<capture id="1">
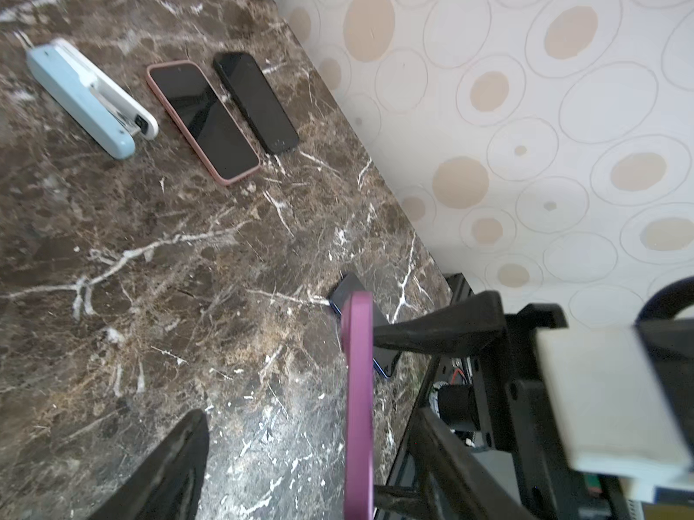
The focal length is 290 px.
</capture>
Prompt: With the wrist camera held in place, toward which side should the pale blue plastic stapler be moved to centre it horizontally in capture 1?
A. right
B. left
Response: A.

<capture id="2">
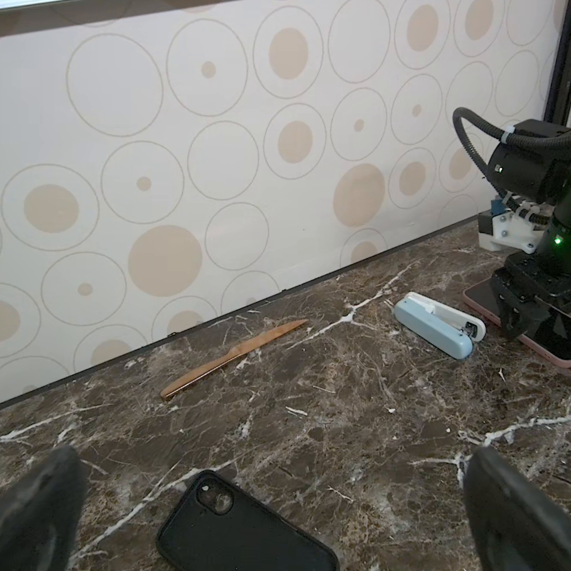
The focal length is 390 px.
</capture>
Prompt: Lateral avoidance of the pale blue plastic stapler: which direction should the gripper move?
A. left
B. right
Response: A.

